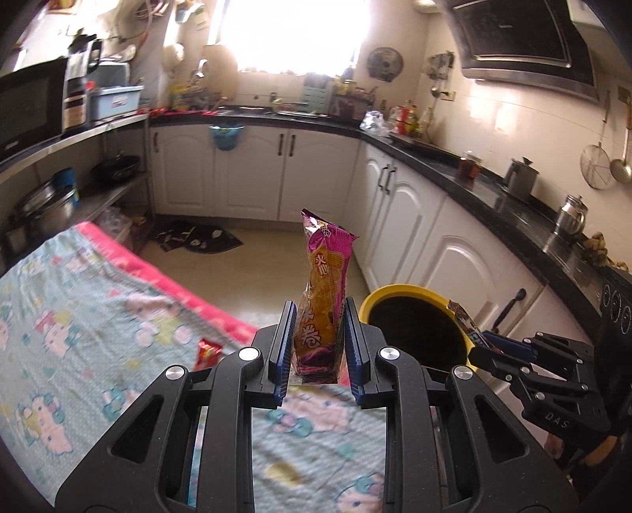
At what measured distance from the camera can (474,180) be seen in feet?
2.30

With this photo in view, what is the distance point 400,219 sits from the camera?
878 mm

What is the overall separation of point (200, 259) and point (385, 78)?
1.84 meters

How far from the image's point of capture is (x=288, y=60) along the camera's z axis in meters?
1.41

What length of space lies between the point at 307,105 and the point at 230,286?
1.31 metres

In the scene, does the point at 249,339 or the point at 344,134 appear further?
the point at 344,134

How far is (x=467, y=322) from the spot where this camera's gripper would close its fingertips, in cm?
12.1

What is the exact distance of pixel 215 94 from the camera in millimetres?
1388

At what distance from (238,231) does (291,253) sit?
395 millimetres

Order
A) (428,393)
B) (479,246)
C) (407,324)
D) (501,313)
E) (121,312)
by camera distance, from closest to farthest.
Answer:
(428,393), (121,312), (501,313), (479,246), (407,324)

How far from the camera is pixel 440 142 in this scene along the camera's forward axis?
138.1 centimetres

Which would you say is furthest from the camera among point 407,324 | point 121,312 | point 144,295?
point 407,324

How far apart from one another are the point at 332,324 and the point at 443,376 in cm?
5.1

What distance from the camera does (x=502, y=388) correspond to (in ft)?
1.12

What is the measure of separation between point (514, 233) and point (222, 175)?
1.39 metres

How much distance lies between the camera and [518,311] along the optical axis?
1.145 feet

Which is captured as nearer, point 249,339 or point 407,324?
point 249,339

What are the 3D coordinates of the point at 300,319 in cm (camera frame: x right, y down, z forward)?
(-0.7, 2.9, 10.2)

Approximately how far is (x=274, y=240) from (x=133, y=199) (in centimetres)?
99.8

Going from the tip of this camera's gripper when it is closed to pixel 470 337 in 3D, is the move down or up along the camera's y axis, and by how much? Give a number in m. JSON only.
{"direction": "down", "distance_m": 0.030}

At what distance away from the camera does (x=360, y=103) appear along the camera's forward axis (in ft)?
5.03

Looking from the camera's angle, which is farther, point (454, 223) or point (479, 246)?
point (454, 223)

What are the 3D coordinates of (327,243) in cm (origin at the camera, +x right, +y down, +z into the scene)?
(0.5, -0.4, 11.1)

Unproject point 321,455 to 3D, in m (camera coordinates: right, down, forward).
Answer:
(0.006, 0.213, 0.187)

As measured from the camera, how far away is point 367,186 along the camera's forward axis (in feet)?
3.94

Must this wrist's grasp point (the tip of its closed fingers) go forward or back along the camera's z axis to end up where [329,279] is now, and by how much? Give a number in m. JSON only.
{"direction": "back", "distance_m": 0.025}

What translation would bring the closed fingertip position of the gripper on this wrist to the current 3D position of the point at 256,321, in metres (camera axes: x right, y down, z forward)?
(-0.252, 0.267, 0.866)
